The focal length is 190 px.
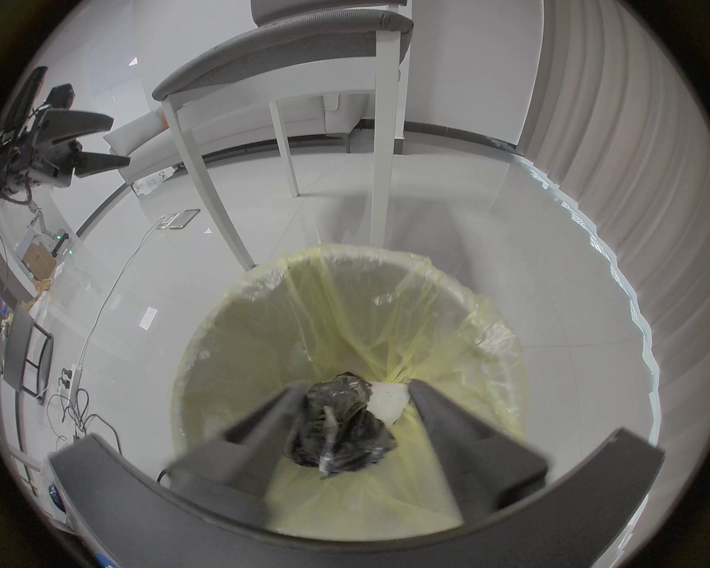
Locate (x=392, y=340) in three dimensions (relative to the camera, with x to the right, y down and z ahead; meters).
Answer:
(0.039, 0.058, 0.195)

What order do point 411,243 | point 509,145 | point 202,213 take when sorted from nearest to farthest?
point 411,243
point 202,213
point 509,145

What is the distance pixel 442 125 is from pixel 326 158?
115.2cm

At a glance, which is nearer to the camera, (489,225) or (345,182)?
(489,225)

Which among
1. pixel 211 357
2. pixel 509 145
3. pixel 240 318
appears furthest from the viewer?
pixel 509 145

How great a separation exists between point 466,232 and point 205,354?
0.661 meters

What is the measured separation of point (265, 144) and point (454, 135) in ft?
5.066

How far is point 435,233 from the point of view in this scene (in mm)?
536

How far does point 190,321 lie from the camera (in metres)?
0.379

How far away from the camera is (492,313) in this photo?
4.67 inches

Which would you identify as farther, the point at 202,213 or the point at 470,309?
the point at 202,213

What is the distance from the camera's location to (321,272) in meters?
0.161

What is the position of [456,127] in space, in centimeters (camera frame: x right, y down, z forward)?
(85.3, -133.7, 122.7)

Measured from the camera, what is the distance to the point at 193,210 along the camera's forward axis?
0.696m

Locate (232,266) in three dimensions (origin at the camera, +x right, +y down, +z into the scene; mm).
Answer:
(-346, -52, 481)

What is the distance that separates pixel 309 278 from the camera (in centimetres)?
16.3

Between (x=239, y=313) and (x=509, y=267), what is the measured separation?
2.034 feet

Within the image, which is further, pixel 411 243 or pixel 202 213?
pixel 202 213

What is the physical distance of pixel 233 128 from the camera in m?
0.833

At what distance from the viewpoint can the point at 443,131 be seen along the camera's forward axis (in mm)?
1280

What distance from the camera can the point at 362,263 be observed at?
0.156m

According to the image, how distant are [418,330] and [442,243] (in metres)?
0.425

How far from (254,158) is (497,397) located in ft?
5.098
